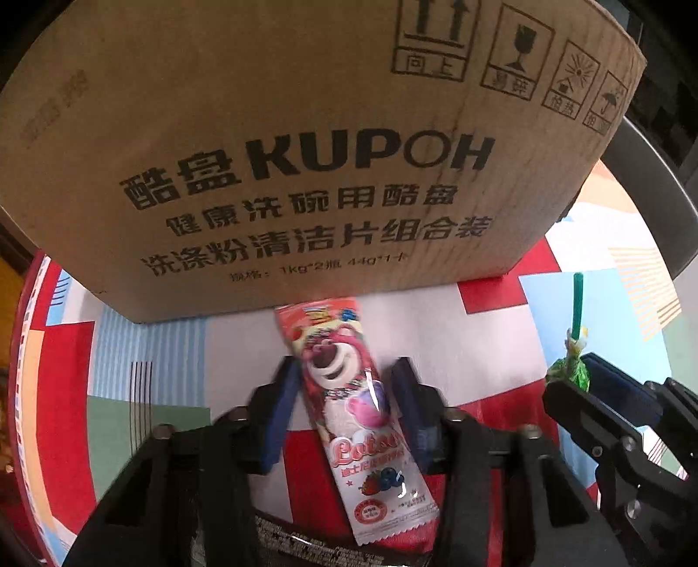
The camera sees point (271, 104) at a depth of 4 cm.
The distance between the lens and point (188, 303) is 12 cm.
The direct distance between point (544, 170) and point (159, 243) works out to 13 cm.
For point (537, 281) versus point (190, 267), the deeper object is point (537, 281).
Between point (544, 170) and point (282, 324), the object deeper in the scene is point (282, 324).
